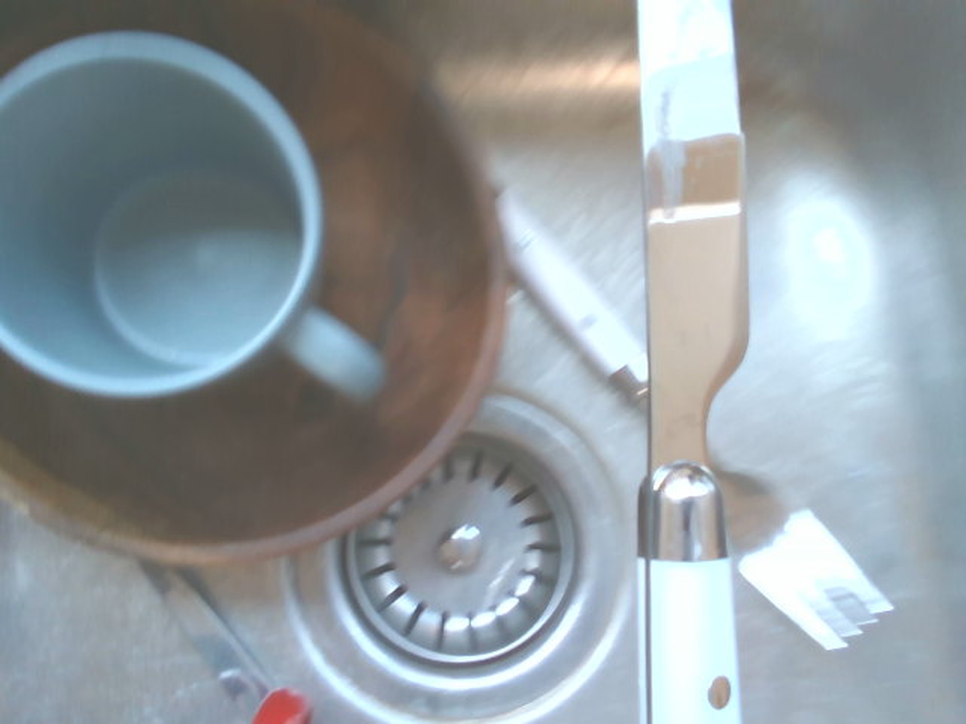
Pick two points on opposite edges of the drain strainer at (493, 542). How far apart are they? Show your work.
Physical span ≈ 7.8 cm
Edges: (382, 634), (557, 491)
Span in pixels = √((557 - 382)² + (634 - 491)²) = 226 px
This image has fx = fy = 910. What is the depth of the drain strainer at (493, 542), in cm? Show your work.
Depth = focal length · physical span / span in pixels = 910 · 7.8 / 226 = 31.4 cm
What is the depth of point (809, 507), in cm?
32.1
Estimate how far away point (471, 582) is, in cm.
32.0
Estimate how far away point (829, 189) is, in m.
0.334
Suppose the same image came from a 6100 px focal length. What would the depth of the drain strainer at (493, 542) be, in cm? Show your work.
Depth = focal length · physical span / span in pixels = 6100 · 7.8 / 226 = 210.5 cm
